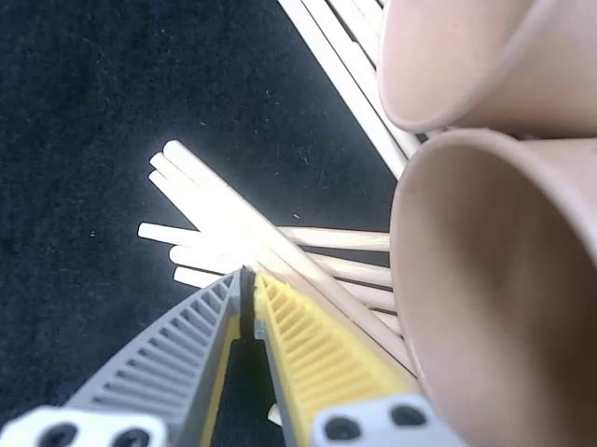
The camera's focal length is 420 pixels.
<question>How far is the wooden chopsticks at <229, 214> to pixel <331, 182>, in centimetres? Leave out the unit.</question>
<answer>3.9</answer>
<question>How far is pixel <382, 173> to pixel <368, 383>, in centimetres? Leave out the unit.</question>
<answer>8.5</answer>
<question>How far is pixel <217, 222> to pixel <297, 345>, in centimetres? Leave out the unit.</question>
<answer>6.8</answer>
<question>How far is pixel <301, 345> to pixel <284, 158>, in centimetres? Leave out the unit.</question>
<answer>7.7</answer>
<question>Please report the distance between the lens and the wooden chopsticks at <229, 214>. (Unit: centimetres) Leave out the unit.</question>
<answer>15.2</answer>
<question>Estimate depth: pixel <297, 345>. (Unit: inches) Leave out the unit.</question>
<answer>3.9</answer>
